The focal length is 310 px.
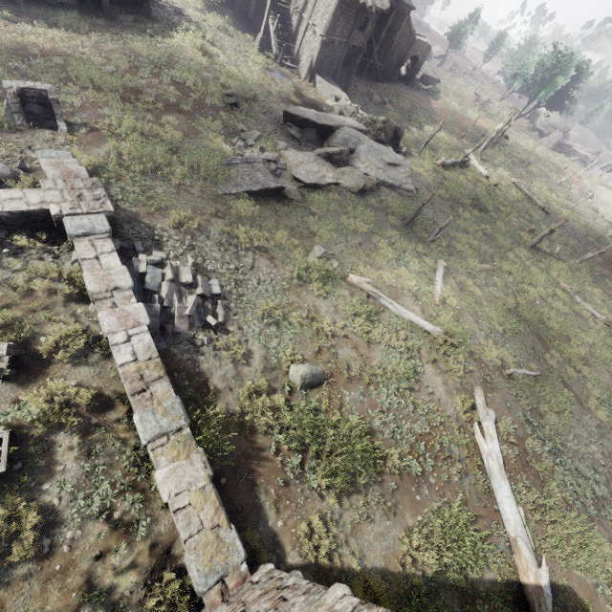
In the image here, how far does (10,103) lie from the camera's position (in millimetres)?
9945

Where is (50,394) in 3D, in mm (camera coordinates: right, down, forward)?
(-4888, 1690, 5848)

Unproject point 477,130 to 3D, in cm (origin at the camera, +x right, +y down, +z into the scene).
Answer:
(2398, -2451, 4275)

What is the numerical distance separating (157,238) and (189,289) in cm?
202

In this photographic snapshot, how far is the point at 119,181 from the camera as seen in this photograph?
10164mm

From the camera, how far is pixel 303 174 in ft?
52.1

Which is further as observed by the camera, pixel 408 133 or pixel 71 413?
pixel 408 133

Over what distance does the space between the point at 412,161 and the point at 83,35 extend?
2326 cm

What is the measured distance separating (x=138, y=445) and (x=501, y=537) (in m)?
9.00

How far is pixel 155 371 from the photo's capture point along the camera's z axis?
6.29 meters

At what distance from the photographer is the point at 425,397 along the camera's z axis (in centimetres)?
1004

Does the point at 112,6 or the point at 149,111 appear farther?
the point at 112,6

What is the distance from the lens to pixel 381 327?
444 inches

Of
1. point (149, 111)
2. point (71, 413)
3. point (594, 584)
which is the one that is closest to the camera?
point (71, 413)

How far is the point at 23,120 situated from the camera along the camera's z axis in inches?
403

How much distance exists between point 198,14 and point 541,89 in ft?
194

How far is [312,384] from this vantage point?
8.84m

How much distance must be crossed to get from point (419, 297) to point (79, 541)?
12.6 m

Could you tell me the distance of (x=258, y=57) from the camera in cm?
2488

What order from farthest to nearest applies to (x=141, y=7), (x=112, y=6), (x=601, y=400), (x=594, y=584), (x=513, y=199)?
(x=513, y=199) → (x=141, y=7) → (x=112, y=6) → (x=601, y=400) → (x=594, y=584)

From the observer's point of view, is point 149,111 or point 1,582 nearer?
point 1,582

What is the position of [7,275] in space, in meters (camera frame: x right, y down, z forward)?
(-6.53, -0.66, 6.69)

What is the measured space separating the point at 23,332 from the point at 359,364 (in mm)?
8408
